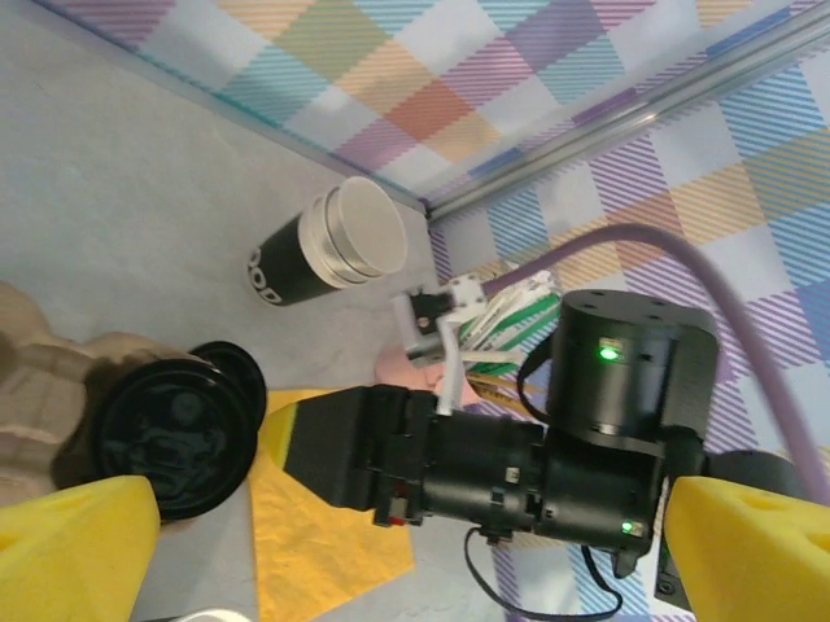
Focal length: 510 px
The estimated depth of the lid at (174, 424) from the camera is 12 inches.
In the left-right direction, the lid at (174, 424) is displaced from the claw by 5 inches to the left.
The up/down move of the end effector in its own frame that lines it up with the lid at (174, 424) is 5 inches down.
